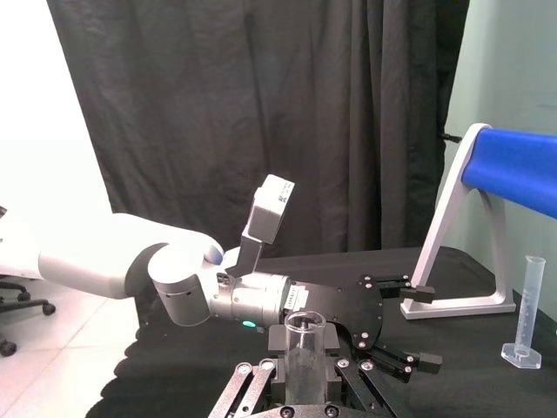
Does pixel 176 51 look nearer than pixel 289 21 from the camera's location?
No

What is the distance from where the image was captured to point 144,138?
4.029ft

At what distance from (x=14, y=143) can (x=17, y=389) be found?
1.021 meters

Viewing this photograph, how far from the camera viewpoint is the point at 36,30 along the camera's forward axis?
1293 millimetres

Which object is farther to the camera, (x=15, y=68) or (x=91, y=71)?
(x=15, y=68)

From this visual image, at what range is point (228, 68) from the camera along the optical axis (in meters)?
1.102

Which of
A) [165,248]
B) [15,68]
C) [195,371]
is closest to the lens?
[165,248]

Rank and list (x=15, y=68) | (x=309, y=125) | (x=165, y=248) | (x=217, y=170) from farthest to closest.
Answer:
1. (x=15, y=68)
2. (x=217, y=170)
3. (x=309, y=125)
4. (x=165, y=248)

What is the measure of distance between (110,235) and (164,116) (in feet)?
2.932

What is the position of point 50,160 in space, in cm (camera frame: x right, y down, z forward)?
(-100.4, -23.3, 147.1)

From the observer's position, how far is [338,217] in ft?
3.658

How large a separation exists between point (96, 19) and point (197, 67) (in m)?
0.379

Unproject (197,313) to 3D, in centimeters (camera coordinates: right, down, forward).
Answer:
(-9.2, 10.8, 37.3)

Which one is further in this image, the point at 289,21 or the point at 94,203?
the point at 94,203

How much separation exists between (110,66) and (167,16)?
268 mm

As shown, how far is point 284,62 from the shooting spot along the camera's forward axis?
1.073 metres

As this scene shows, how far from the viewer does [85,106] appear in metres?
1.206

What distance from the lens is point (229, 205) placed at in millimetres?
1253

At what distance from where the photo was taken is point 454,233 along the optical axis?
1312 millimetres

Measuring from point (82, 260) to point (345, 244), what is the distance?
0.884 metres

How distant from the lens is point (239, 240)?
129.1cm

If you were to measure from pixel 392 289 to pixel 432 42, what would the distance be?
0.655 metres

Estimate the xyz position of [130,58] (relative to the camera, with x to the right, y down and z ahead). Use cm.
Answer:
(-50.9, -52.6, 114.8)
